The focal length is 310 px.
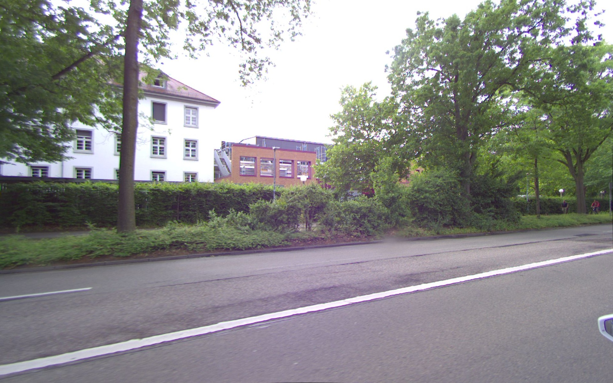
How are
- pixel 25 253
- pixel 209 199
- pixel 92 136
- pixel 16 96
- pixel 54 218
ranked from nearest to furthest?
pixel 25 253 < pixel 16 96 < pixel 54 218 < pixel 209 199 < pixel 92 136

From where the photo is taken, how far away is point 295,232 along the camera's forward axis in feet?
38.5

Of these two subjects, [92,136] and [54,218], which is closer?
[54,218]

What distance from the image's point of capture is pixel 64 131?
16700 millimetres

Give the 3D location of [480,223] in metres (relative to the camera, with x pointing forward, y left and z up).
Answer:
(17.15, -9.38, -1.57)

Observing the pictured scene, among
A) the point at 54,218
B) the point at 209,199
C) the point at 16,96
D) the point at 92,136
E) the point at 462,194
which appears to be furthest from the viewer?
the point at 92,136

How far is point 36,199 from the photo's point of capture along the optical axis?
51.8 ft

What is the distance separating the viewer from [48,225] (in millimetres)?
14691

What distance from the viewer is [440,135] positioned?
20.5m

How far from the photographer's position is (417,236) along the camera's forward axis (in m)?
14.0

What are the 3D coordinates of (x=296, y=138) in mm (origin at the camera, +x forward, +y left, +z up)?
(60325, 2447, 10252)

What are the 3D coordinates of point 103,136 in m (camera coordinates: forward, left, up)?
(28.21, 18.43, 4.92)

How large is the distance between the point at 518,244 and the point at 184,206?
16182mm

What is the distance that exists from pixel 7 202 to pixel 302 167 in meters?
40.7

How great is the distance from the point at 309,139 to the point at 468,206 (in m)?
47.0

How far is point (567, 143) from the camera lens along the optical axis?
23.2 metres

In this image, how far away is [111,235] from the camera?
888 centimetres

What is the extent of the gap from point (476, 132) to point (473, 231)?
551 cm

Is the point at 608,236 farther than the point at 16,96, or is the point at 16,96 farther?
the point at 608,236

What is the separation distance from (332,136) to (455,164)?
12.1m

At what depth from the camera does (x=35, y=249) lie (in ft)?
25.8

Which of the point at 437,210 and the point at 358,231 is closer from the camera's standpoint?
the point at 358,231

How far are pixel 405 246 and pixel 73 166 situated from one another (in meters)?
29.3
